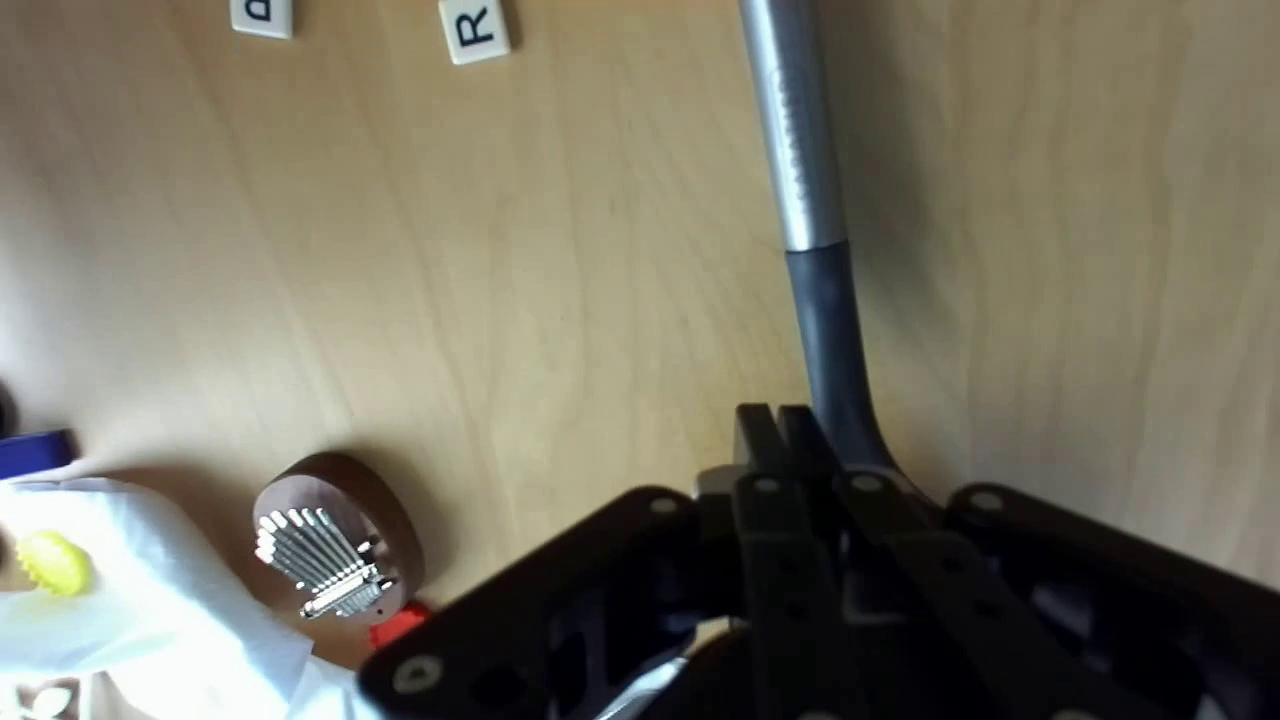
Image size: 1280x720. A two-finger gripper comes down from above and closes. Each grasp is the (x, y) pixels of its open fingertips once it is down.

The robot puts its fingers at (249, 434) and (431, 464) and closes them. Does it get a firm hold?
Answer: No

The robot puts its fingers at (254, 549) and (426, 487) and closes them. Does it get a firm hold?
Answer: Yes

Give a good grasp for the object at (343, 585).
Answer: [[278, 454], [396, 621]]

